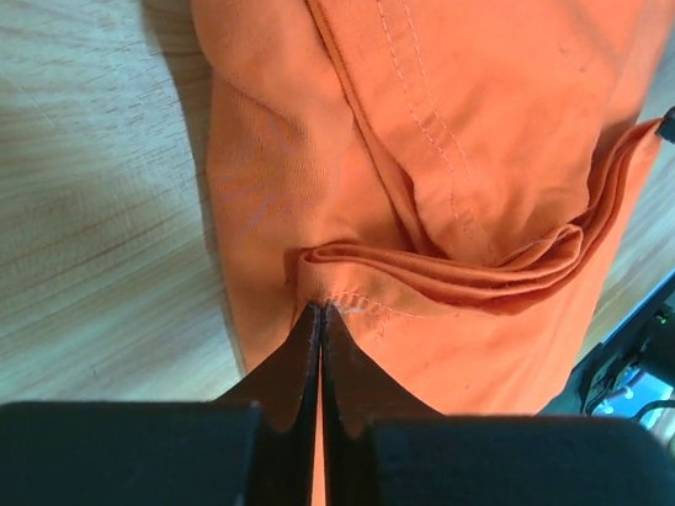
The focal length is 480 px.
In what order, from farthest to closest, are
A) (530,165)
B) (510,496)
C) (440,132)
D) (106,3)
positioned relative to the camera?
(530,165) > (440,132) > (106,3) > (510,496)

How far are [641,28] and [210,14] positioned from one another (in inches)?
7.01

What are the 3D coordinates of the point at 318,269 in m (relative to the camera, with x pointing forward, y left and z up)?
(0.132, 0.005, -0.004)

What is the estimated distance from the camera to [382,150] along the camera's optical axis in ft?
0.44

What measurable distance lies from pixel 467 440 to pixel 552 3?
0.14m

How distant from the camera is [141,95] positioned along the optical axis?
9.8 centimetres

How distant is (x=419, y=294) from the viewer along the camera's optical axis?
156 mm

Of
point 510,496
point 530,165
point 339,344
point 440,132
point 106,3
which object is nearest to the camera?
point 510,496

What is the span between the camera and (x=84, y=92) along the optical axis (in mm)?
91

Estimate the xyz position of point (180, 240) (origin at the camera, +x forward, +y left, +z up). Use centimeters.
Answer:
(11.8, 3.9, 0.3)

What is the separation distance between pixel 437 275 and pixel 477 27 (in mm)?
73

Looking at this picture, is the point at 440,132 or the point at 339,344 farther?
the point at 440,132

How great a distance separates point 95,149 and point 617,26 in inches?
6.82

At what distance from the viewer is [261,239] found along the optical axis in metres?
0.12

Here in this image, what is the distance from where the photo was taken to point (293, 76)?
0.329 ft

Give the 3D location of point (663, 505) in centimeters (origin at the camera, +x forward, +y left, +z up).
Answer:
(3.0, -2.0, -1.6)

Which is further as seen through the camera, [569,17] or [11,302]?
[569,17]

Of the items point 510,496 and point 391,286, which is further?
point 391,286

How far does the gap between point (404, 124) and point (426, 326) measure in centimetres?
8.5

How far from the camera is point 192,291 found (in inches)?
4.99

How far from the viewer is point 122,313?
0.12 metres

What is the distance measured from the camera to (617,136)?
0.726 ft

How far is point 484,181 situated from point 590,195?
82 millimetres
